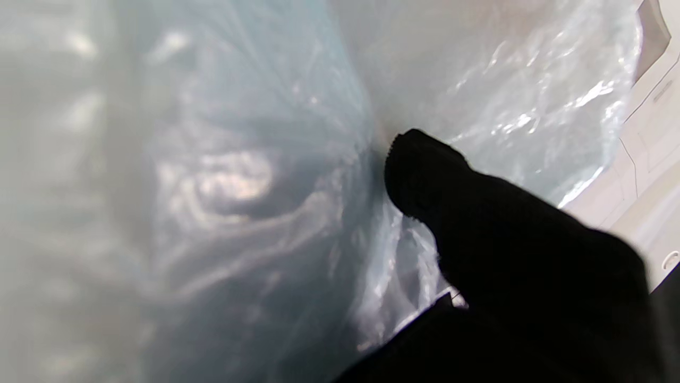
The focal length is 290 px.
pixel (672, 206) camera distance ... 69.4 centimetres
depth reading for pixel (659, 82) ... 61.3 centimetres
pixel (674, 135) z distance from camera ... 65.2 centimetres
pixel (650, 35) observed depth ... 58.9 centimetres
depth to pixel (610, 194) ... 62.8 centimetres
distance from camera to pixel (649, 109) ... 61.6 centimetres
